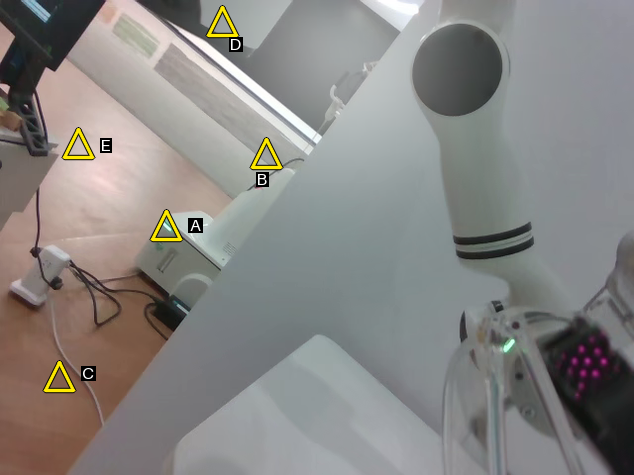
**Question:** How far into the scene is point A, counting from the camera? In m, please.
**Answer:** The depth is 2.27 m.

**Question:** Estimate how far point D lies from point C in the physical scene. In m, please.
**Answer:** roughly 1.54 m

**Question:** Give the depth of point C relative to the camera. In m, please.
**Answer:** Looks like 1.56 m.

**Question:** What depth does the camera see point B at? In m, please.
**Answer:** Depth: 5.18 m.

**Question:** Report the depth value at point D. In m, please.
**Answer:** Roughly 0.22 m.

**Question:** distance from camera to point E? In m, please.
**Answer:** Its depth is about 3.07 m.

